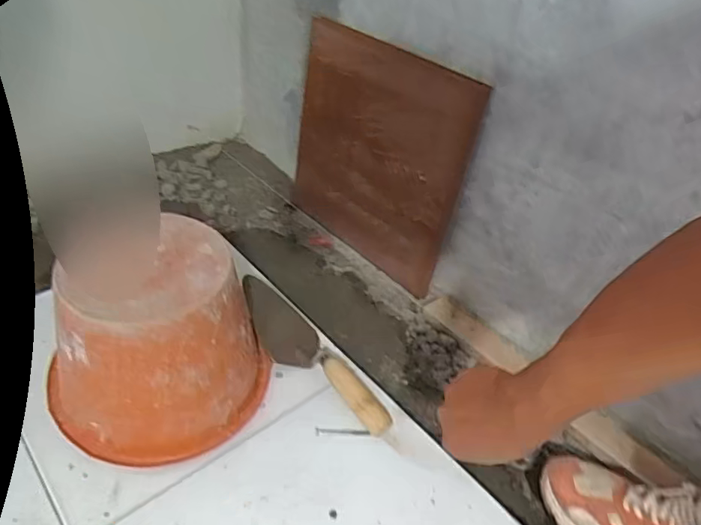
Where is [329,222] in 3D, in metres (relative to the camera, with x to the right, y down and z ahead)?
(-0.045, -0.086, 1.147)

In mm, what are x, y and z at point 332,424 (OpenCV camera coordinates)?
(-24, 215, 704)

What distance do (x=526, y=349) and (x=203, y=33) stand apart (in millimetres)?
1000

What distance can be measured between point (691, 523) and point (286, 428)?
0.474 meters

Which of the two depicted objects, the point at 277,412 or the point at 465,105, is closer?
the point at 277,412

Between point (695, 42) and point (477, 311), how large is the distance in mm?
537

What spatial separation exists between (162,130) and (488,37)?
91.5 cm

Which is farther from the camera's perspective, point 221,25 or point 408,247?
point 221,25

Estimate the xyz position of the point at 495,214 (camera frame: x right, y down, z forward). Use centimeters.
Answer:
(23.8, -7.9, 87.1)

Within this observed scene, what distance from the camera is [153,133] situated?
54.03 inches

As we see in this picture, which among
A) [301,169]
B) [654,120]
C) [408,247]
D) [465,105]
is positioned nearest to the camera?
[654,120]

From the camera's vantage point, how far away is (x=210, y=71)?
1.311 metres

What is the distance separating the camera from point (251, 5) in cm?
117.3

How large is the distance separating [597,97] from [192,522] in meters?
0.707

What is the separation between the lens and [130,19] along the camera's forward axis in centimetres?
123.0

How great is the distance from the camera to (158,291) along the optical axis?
1.891 ft

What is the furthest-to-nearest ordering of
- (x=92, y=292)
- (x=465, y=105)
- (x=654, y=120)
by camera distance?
(x=465, y=105), (x=654, y=120), (x=92, y=292)

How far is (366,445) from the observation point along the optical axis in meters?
0.684

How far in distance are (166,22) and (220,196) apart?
43.4 cm

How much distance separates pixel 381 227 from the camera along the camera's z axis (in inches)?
40.21

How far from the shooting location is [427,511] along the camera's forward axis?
0.623 m

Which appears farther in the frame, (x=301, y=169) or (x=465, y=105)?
(x=301, y=169)

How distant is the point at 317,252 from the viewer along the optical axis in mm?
1081
